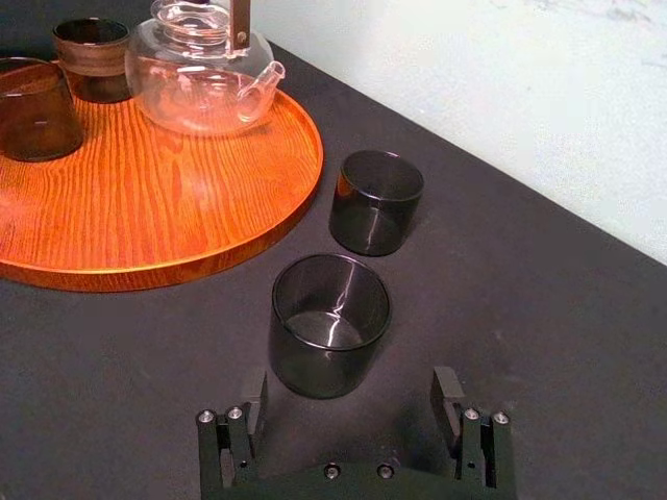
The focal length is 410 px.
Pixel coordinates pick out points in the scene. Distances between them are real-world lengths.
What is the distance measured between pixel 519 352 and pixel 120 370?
0.255 m

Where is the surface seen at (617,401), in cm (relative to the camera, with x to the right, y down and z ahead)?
(18.5, 9.6, 26.7)

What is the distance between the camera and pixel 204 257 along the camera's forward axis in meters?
0.274

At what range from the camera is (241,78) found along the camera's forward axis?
0.364 meters

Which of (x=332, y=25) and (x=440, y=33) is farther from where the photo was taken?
(x=332, y=25)

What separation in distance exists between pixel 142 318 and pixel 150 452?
8.4cm

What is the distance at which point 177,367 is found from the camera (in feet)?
0.783

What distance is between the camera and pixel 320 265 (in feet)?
0.809

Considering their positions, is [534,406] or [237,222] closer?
[534,406]

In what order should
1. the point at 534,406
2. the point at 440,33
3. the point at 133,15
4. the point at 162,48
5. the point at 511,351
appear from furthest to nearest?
the point at 133,15, the point at 440,33, the point at 162,48, the point at 511,351, the point at 534,406

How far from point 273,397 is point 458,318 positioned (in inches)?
5.60

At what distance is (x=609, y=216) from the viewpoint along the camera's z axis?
15.83 inches

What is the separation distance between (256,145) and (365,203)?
0.167 m

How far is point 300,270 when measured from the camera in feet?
0.800

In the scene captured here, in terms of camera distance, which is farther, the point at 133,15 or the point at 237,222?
the point at 133,15

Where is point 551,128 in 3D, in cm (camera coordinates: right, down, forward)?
(21.2, -12.6, 40.0)

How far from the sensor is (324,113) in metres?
0.479

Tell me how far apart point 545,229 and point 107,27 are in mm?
482

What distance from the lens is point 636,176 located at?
37.0cm

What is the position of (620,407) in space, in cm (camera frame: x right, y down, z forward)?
(18.5, 9.9, 26.4)

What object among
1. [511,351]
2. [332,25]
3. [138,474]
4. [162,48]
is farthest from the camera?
[332,25]

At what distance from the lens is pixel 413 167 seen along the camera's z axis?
324 mm

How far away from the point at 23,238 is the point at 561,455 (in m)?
0.373
